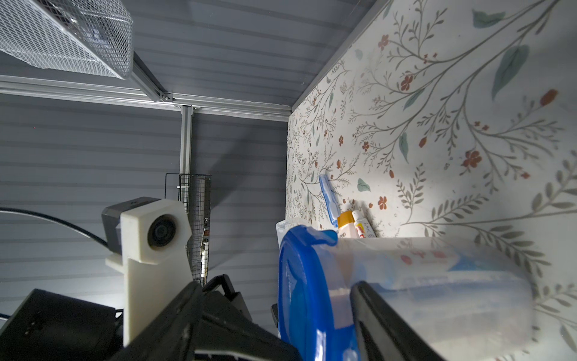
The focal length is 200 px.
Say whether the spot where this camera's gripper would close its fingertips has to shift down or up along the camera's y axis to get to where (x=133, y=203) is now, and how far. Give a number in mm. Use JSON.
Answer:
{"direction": "up", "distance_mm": 35}

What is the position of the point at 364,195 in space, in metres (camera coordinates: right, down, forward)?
(0.124, 0.024, 0.294)

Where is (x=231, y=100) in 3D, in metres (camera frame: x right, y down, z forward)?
(-0.177, -0.261, 0.743)

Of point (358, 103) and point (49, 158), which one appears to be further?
point (49, 158)

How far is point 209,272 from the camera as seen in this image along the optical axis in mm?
759

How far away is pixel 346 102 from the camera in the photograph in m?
0.349

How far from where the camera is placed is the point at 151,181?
722mm

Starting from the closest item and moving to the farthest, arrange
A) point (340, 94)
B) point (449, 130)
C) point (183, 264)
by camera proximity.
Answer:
point (183, 264) < point (449, 130) < point (340, 94)

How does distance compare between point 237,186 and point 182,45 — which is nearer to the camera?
point 182,45

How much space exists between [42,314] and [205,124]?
0.687 m

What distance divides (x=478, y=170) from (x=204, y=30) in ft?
1.522

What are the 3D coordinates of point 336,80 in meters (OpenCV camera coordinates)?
(0.109, -0.173, 0.387)

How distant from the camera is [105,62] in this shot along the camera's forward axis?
0.855ft

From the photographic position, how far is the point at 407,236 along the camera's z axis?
8.59 inches

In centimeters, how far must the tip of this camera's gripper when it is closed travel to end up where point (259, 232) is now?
72.0

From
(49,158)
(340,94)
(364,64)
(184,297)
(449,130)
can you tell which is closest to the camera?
(184,297)

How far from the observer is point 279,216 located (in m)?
0.809

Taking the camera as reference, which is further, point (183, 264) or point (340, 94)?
point (340, 94)

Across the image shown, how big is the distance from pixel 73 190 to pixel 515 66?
1016mm

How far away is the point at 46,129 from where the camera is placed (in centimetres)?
66.7

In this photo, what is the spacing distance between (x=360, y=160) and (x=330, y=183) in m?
0.102

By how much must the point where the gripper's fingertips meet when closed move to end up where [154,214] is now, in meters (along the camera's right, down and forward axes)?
(-0.073, -0.030, 0.022)

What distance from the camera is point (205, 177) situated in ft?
2.002

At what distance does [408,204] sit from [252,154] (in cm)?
63.4

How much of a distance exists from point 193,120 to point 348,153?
62.0 cm

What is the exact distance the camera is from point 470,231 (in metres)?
0.160

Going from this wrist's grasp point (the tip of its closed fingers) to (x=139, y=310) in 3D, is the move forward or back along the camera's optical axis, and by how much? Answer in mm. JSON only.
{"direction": "forward", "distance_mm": 29}
